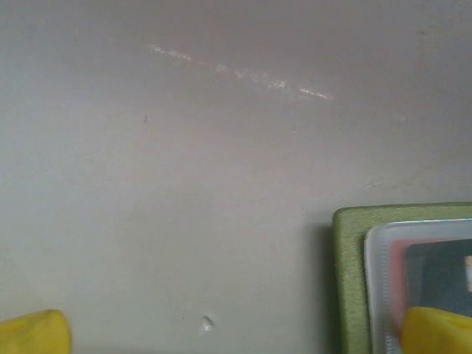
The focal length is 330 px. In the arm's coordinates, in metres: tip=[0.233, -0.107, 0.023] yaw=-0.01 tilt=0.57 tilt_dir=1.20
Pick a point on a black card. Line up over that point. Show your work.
Black card: at (452, 275)
Where the gripper would land: (226, 317)
Error right in the image ~ 0.064 m
Error up in the image ~ 0.013 m
Image right, in the arm's axes = (cos(yaw), sin(yaw)) = (cos(-0.01), sin(-0.01)) = (1.000, -0.010)
Image up, in the arm's axes = (-sin(yaw), cos(yaw)) = (0.010, 1.000)
Move = error right * image right + error up * image up = 0.064 * (1.000, -0.010) + 0.013 * (0.010, 1.000) = (0.064, 0.012) m
New position = tip + move = (0.233, -0.107) + (0.064, 0.012) = (0.297, -0.095) m
Distance to move = sqrt(0.064**2 + 0.012**2) = 0.065 m
Lined up before moving (within 0.02 m)? 0.065 >= 0.02, so no
